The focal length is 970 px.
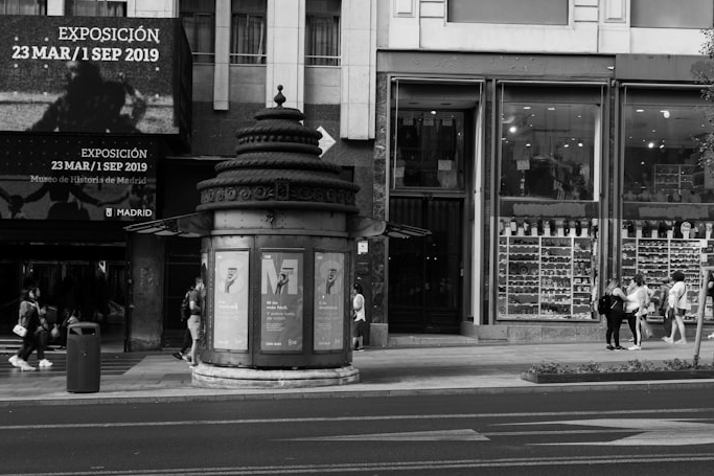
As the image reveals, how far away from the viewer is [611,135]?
2446cm

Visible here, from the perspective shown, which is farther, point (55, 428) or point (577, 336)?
point (577, 336)

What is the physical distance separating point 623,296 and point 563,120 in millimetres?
5253

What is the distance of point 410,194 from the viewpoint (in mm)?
25033

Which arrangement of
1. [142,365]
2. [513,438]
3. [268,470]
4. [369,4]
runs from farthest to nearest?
[369,4]
[142,365]
[513,438]
[268,470]

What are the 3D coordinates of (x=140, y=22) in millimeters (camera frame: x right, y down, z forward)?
(-4868, -4847, 21541)

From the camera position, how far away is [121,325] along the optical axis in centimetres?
2590

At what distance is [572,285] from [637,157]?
12.0 feet

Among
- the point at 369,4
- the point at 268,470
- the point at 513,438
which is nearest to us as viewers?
the point at 268,470

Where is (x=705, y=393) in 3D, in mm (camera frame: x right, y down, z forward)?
(4999, 2249, 14267)

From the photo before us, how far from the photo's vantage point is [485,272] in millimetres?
24242

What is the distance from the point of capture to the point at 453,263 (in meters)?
25.8

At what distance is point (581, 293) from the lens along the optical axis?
24.3m

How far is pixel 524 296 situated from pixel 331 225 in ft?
32.2

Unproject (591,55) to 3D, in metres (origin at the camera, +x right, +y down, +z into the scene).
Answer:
(5.77, -4.49, 24.50)

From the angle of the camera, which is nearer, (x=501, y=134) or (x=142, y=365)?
(x=142, y=365)

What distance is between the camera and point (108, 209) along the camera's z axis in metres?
22.3

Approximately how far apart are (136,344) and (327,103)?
762 cm

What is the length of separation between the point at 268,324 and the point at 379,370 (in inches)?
137

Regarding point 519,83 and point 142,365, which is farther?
point 519,83

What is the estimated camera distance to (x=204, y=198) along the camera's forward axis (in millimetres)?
16078

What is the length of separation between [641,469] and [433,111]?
1794 cm

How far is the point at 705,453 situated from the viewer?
908 centimetres
